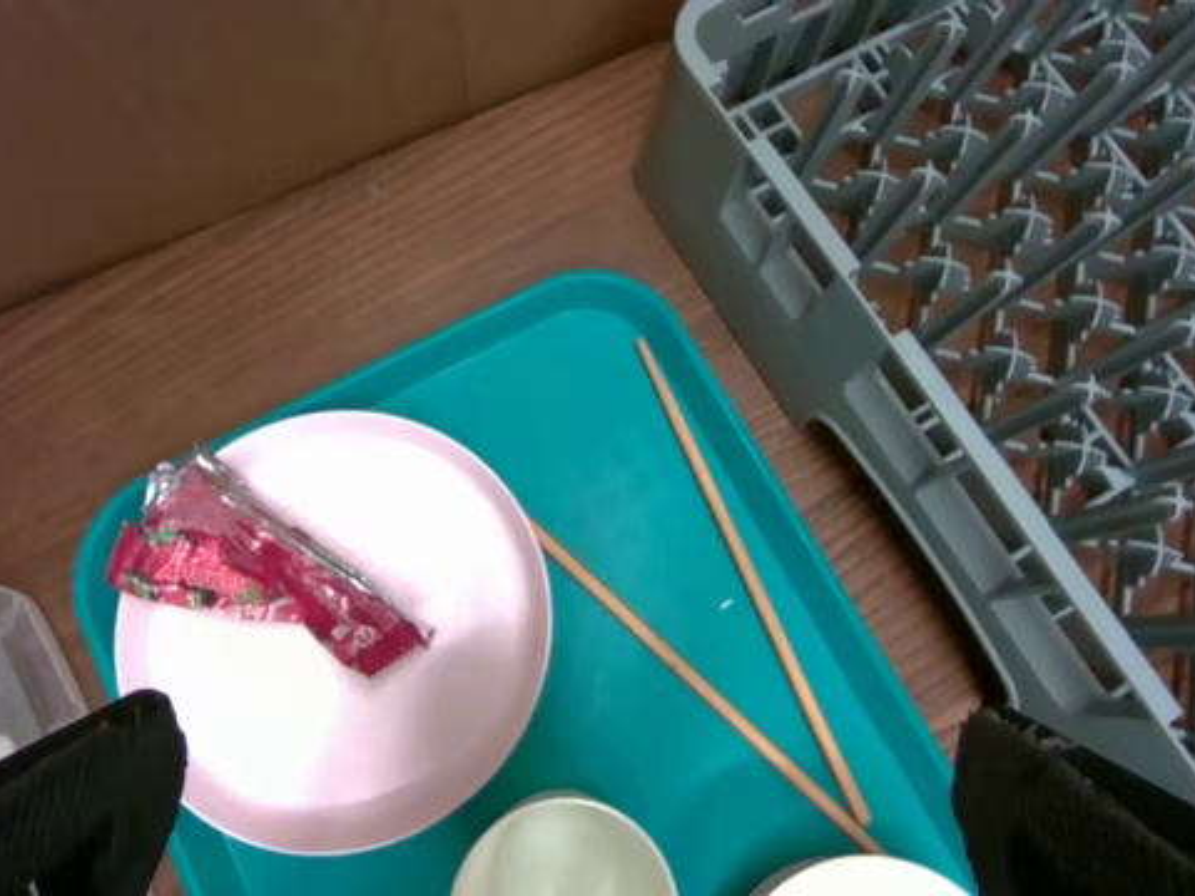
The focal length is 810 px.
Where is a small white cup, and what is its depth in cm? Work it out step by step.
Position in the image: (561, 847)
Edge pixels: (476, 844), (656, 844)
Apparent size = 656 − 476 = 180 px
Real size ≈ 5.9 cm
Depth = focal length × real size / apparent size = 810 × 5.9 / 180 = 26.6 cm
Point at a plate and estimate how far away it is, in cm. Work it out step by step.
Position in the image: (339, 757)
Edge pixels: (215, 824), (466, 450)
Apparent size = √((466 − 215)² + (824 − 450)²) = 450 px
Real size ≈ 18.6 cm
Depth = focal length × real size / apparent size = 810 × 18.6 / 450 = 33.5 cm
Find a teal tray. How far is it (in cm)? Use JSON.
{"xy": [524, 382], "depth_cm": 39.0}
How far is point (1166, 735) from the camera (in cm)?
26.9
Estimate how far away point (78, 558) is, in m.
0.352
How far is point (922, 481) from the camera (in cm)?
32.8
